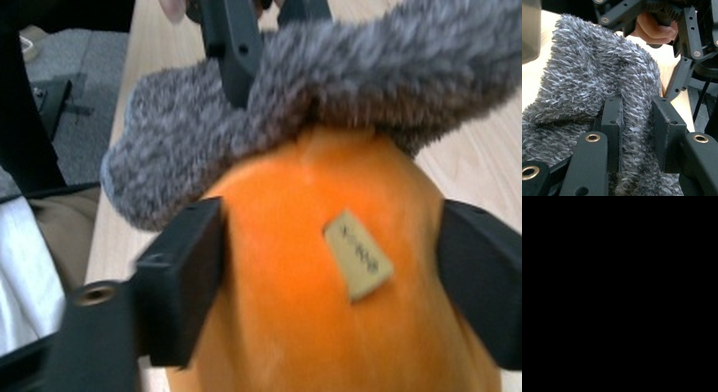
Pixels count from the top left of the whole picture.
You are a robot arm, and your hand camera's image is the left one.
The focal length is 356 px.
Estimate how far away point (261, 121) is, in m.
0.098
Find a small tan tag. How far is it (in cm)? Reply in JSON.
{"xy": [359, 254], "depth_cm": 9.2}
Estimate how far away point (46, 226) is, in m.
0.300
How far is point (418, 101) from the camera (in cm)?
9.2
